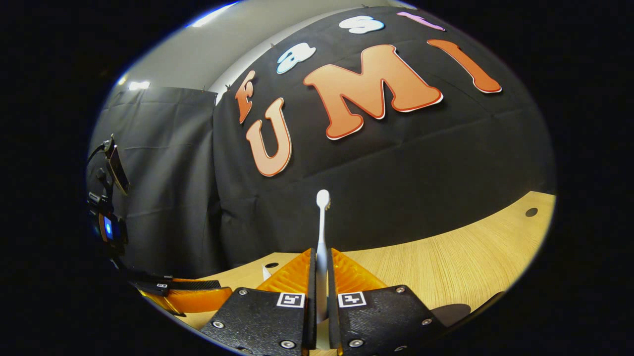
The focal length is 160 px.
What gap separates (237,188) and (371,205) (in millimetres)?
707

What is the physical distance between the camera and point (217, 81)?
1.190 metres

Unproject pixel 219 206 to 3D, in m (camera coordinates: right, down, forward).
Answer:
(-0.605, 0.166, 0.823)

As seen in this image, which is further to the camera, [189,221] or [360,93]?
[189,221]

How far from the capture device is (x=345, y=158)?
45.4 centimetres

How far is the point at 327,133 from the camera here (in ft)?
1.539

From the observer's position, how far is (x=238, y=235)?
0.752 meters

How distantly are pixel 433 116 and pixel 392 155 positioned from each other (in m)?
0.172

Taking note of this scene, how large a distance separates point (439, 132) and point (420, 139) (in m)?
0.058

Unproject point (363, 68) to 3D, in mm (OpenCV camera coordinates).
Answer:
(137, -402, 354)

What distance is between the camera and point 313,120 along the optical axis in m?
0.491

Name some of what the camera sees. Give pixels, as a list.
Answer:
- tabletop (446, 256)

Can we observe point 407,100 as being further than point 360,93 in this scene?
No

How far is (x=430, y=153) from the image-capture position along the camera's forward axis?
32.2 cm

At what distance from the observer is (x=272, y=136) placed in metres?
0.623

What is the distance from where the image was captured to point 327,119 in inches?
18.19

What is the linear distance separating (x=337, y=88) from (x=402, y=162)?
0.324m

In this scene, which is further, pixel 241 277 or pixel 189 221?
pixel 189 221
